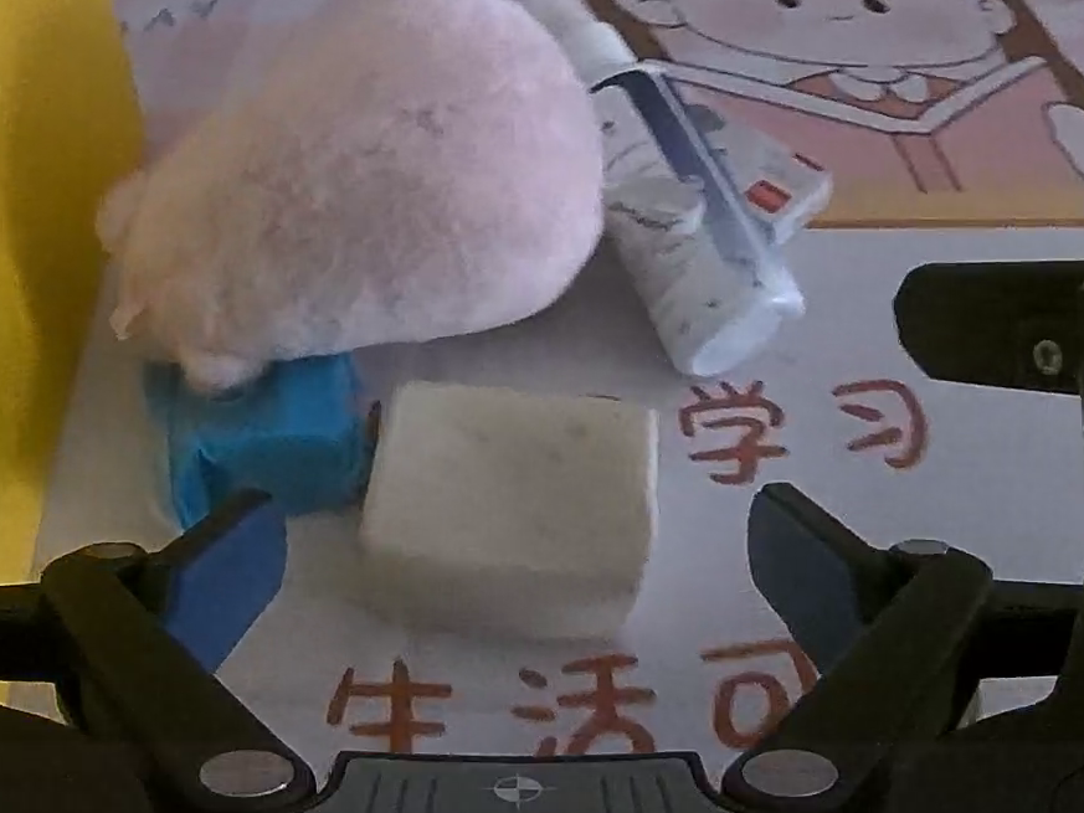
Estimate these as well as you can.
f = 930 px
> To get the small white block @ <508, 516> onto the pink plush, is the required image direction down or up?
up
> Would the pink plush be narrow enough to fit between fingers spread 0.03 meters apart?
Nope.
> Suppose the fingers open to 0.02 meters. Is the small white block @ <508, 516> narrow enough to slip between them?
Nope.
